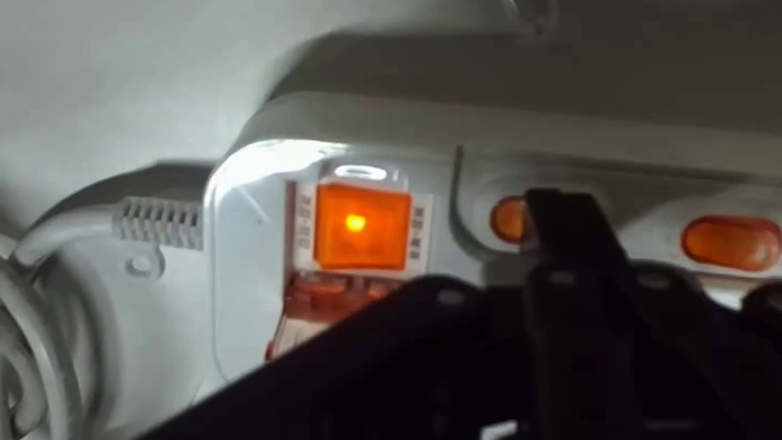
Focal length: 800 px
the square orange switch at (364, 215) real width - 2cm.
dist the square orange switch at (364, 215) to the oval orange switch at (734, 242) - 8cm.
